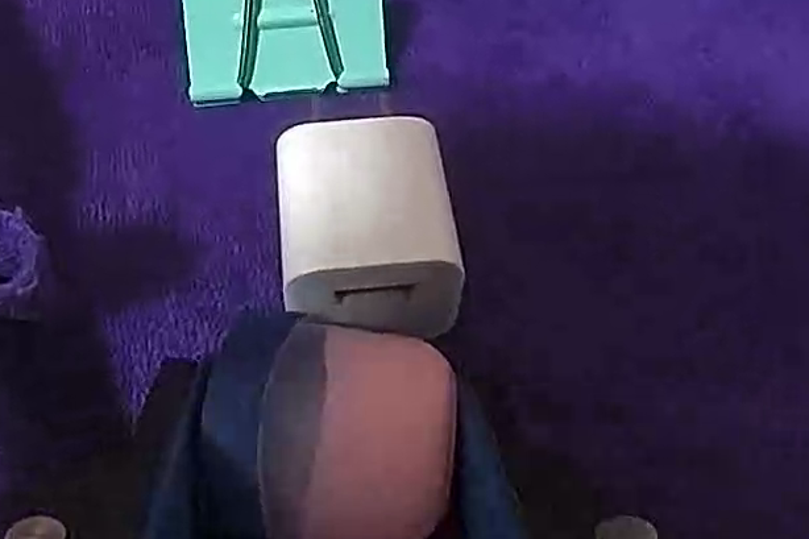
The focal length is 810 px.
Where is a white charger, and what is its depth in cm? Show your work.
Pixel: (366, 223)
Opposite edges: (279, 233), (454, 224)
Span in pixels = √((454 − 279)² + (233 − 224)²) = 175 px
Real span ≈ 2.6 cm
Distance = focal length × real span ÷ span in pixels = 810 × 2.6 ÷ 175 = 12.0 cm
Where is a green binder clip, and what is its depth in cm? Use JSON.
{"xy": [301, 28], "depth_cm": 16.3}
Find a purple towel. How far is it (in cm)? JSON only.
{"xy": [733, 277], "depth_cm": 14.0}
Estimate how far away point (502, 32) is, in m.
0.181
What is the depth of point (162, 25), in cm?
17.9
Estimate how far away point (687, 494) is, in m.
0.116
